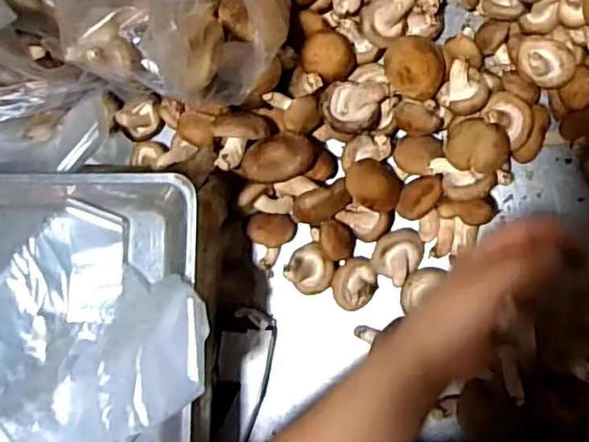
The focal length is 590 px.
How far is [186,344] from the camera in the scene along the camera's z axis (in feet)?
1.38

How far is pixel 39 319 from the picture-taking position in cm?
48.3

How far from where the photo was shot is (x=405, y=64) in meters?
0.45

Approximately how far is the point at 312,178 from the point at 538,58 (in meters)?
0.21

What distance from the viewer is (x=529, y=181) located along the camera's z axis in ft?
1.62

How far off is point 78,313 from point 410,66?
30.7cm

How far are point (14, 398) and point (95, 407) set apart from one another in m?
0.07

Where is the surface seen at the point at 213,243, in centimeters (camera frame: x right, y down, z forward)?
(-5.9, 1.5, 48.5)

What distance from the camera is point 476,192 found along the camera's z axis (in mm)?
450

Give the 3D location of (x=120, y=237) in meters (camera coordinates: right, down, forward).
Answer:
(-0.120, 0.008, 0.456)

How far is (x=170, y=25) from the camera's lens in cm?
37.6

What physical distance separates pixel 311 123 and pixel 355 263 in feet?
0.41

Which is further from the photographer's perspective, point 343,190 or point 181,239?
point 343,190

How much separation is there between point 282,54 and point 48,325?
10.79 inches

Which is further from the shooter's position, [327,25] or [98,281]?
[327,25]

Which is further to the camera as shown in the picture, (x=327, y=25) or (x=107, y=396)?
(x=327, y=25)

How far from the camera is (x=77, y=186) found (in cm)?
45.8

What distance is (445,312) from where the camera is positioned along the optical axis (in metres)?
0.35

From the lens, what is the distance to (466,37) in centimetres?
47.2

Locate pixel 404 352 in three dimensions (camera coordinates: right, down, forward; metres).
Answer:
(0.069, 0.077, 0.361)

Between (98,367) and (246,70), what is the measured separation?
0.24m
